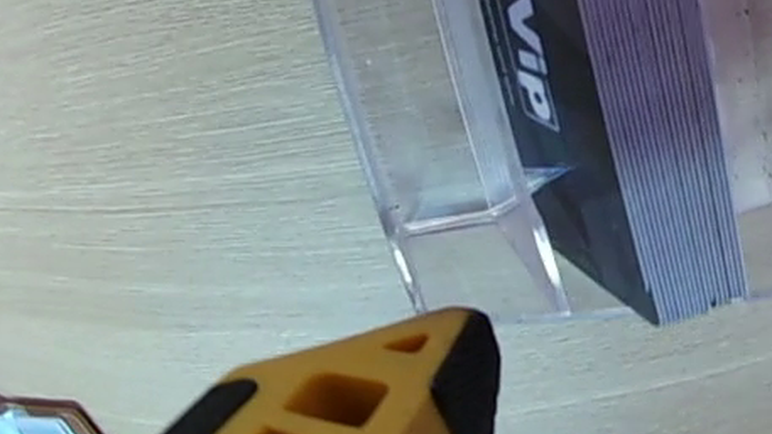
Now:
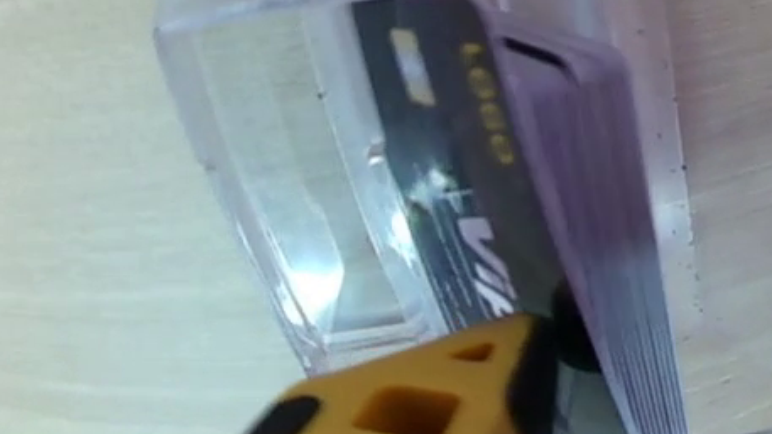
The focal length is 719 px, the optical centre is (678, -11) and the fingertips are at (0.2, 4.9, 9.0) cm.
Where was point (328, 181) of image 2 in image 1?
[425, 50]
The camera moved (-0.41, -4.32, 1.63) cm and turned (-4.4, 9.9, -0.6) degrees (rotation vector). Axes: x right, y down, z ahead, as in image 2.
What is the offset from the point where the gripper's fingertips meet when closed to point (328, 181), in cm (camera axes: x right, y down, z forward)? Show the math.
Match in image 1: (425, 50)
Lens distortion: too large to triangulate
Depth by eye ≈ 14.2 cm
Right of the camera ≈ -7.9 cm
Down from the camera ≈ 4.3 cm
From the fingertips = (right, down, depth) − fingertips = (-7.9, 4.3, 14.2) − (0.2, 4.9, 9.0) = (-8.1, -0.6, 5.2) cm
Between the fingers? no
